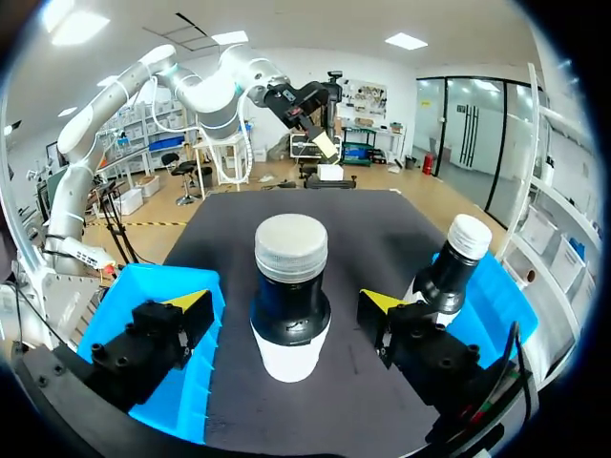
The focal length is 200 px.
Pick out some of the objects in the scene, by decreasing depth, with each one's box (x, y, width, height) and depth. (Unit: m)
1. white box: [253, 150, 14, 12], 3.925 m
2. red fire extinguisher: [422, 154, 12, 22], 3.568 m
3. white shelving unit: [100, 100, 87, 73], 3.017 m
4. black trash can: [201, 167, 12, 21], 2.503 m
5. white storage bin: [137, 176, 23, 22], 2.462 m
6. white box: [317, 164, 27, 17], 2.454 m
7. black office chair: [161, 153, 40, 52], 2.177 m
8. white storage bin: [115, 188, 28, 28], 1.977 m
9. black and white bottle: [403, 214, 89, 111], 0.131 m
10. black and white bottle: [250, 214, 81, 169], 0.115 m

